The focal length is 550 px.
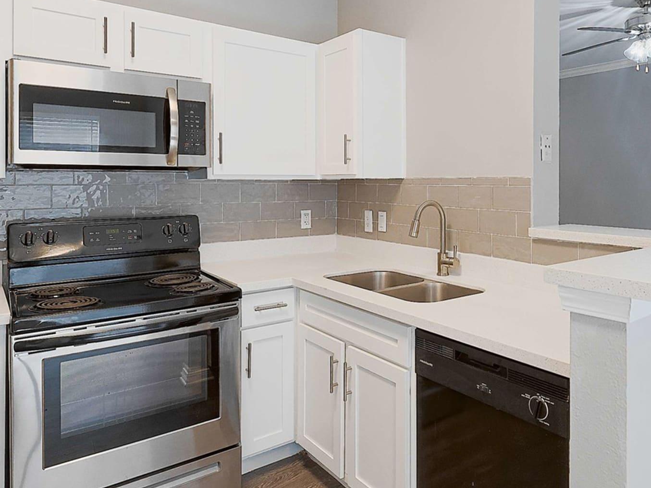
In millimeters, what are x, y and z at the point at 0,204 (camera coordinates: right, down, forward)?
(-1387, -186, 2614)

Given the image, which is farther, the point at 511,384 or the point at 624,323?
the point at 511,384

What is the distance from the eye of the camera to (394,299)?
6.93ft

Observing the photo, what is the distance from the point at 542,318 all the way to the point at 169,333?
1428 millimetres

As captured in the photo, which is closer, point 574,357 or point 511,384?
point 574,357

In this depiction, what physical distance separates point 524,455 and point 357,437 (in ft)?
3.00

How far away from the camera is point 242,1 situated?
3169mm

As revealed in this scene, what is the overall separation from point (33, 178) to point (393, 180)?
173cm

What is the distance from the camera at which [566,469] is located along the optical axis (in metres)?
1.37

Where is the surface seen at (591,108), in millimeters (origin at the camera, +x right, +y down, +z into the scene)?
(3131, -1583, 5939)

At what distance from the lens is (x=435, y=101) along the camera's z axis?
2.73 metres

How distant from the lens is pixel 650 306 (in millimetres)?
1048

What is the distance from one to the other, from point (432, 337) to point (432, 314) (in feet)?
0.29

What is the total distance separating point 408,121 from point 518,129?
2.58ft

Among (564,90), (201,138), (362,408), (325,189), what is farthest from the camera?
(564,90)

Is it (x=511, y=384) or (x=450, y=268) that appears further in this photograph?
(x=450, y=268)

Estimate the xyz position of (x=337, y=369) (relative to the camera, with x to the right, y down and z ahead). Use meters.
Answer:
(0.06, 0.52, 2.40)

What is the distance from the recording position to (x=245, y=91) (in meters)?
2.80

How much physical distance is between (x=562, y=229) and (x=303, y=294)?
122 centimetres

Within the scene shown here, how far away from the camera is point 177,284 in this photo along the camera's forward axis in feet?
8.47

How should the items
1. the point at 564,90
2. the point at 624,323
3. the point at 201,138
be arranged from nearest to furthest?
the point at 624,323 < the point at 201,138 < the point at 564,90

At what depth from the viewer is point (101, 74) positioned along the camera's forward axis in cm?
240

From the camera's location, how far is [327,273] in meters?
2.76
